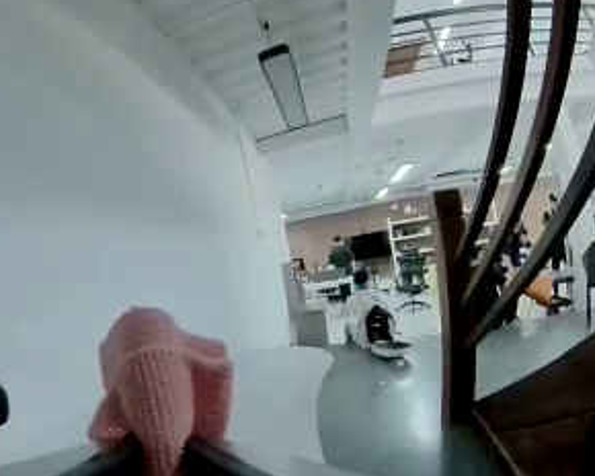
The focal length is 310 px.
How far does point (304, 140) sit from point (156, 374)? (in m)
4.05 m

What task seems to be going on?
The gripper seems to be holding up or moving a pink cloth.

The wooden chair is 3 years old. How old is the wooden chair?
The wooden chair is 3 years old.

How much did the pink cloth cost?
The photo doesn't show what the pink cloth cost, so I can't tell.

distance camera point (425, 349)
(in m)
3.35 m

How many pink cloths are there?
There is one pink cloth.

